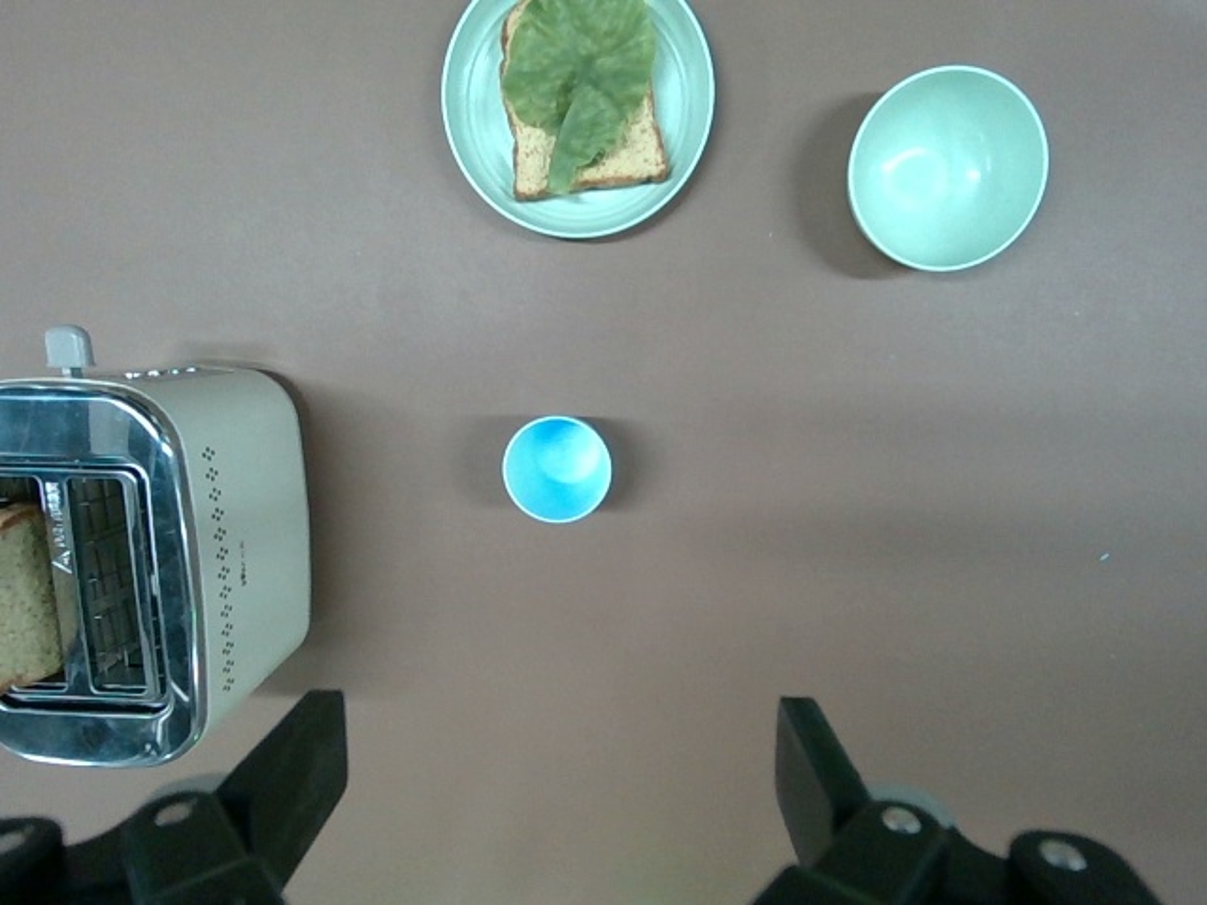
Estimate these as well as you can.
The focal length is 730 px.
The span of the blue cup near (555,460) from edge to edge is 0.084 metres.
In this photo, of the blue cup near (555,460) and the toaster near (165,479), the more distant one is the blue cup.
